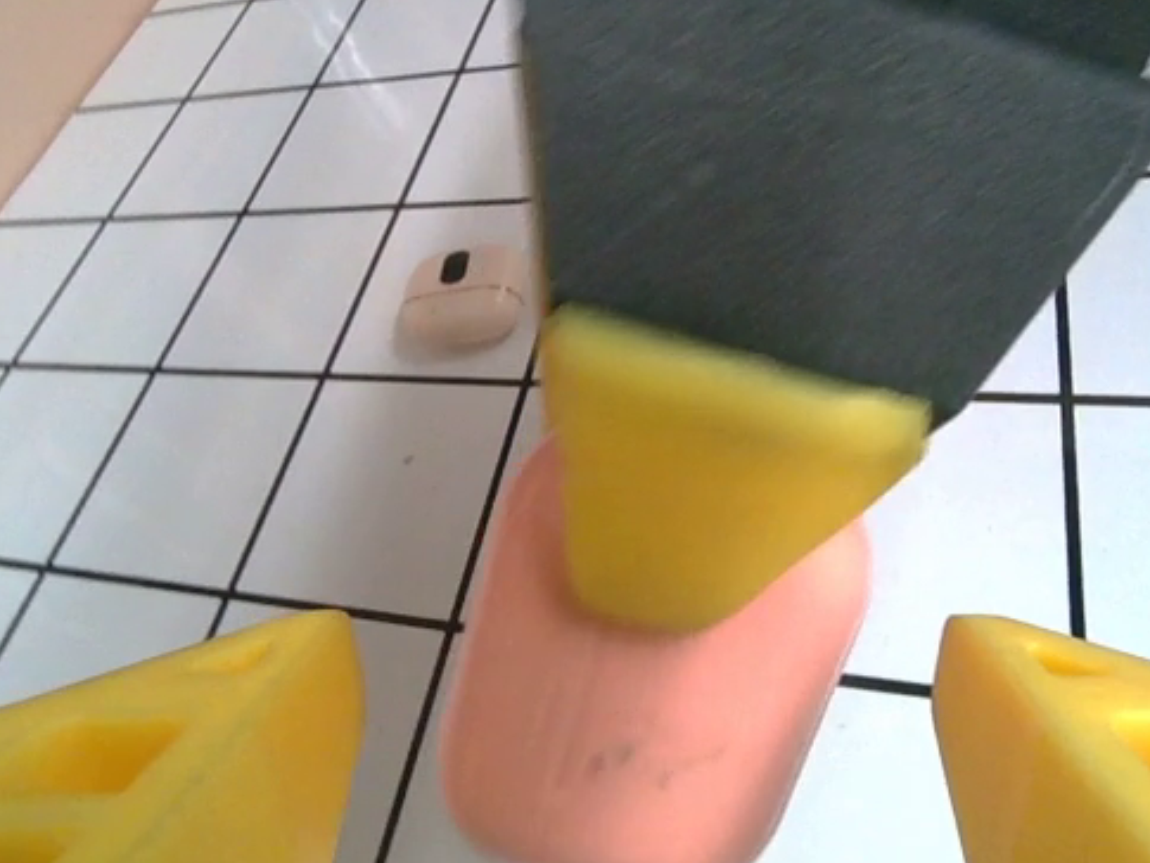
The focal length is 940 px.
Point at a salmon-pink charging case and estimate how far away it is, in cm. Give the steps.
Location: (612, 752)
Opposite edges: (465, 636), (817, 726)
Apparent size = sqrt((817 - 465)^2 + (726 - 636)^2) = 363 px
Physical size ≈ 4.2 cm
Distance from the camera = focal length * physical size / apparent size = 940 * 4.2 / 363 = 10.9 cm
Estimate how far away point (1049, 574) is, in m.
0.281
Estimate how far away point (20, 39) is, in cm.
59.4
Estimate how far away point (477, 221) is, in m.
0.446
